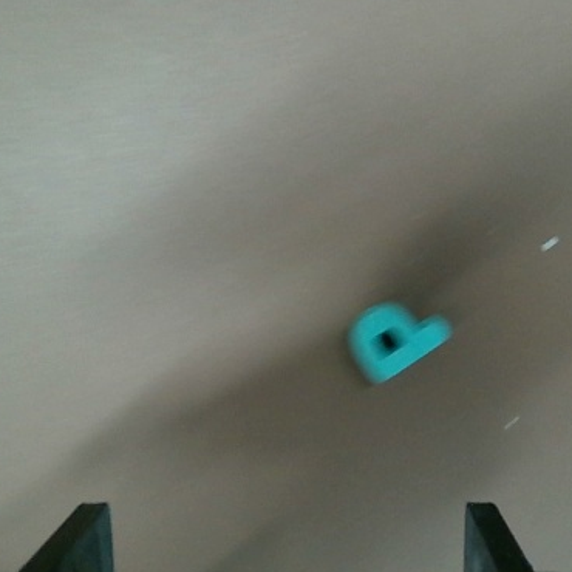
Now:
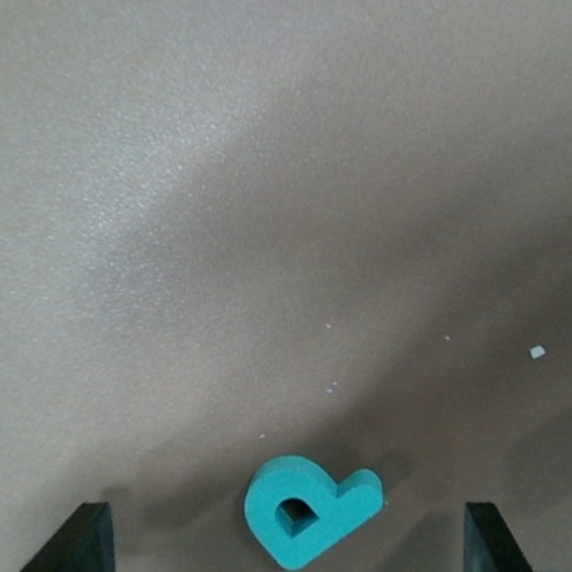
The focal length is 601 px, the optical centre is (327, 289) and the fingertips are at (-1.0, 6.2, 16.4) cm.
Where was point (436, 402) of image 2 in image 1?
[482, 274]
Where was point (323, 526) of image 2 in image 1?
[407, 350]
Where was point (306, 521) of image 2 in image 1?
[393, 348]
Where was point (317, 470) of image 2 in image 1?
[401, 314]
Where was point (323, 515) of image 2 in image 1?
[406, 344]
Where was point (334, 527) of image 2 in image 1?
[413, 352]
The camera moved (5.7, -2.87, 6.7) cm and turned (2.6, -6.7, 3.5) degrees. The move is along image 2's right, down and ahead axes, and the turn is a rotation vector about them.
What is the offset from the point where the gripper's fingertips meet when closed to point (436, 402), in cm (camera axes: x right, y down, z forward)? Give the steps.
Same point in image 1: (482, 274)
Lens distortion: small
With the camera's turn undone = (482, 274) rotated by (-2.6, 6.7, -3.5) degrees = (559, 289)
Disparity in x = 559 - 436 = 123 px
Pixels from centre = 559 - 327 = 232 px
Depth = (focal length * move right - pixels from centre * move ahead) / disparity = (601 * 5.7 - 232 * 6.7) / 123 = (3425.7 - 1554.4) / 123 = 1871.3 / 123 = 15.2 cm
Right of the camera = (x - centre x) * depth / focal length = (436 - 327) * 15.2 / 601 = 2.8 cm
Down from the camera = (y - centre y) * depth / focal length = (402 - 289) * 15.2 / 601 = 2.9 cm
From the fingertips = (right, down, depth) - fingertips = (2.8, 2.9, 15.2) - (-1.0, 6.2, 16.4) = (3.8, -3.3, -1.2) cm
Between the fingers? no
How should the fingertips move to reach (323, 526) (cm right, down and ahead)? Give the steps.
Same point in image 1: (407, 350)
Lens distortion: small
With the camera's turn undone = (407, 350) rotated by (-2.6, 6.7, -3.5) degrees = (485, 372)
Disparity in x = 485 - 323 = 162 px
Pixels from centre = 485 - 327 = 158 px
Depth = (focal length * move right - pixels from centre * move ahead) / disparity = (601 * 5.7 - 158 * 6.7) / 162 = (3425.7 - 1058.6) / 162 = 2367.1 / 162 = 14.6 cm
Right of the camera = (x - centre x) * depth / focal length = (323 - 327) * 14.6 / 601 = -0.1 cm
Down from the camera = (y - centre y) * depth / focal length = (526 - 289) * 14.6 / 601 = 5.8 cm
From the fingertips = (right, down, depth) - fingertips = (-0.1, 5.8, 14.6) - (-1.0, 6.2, 16.4) = (0.9, -0.4, -1.8) cm
Between the fingers? yes
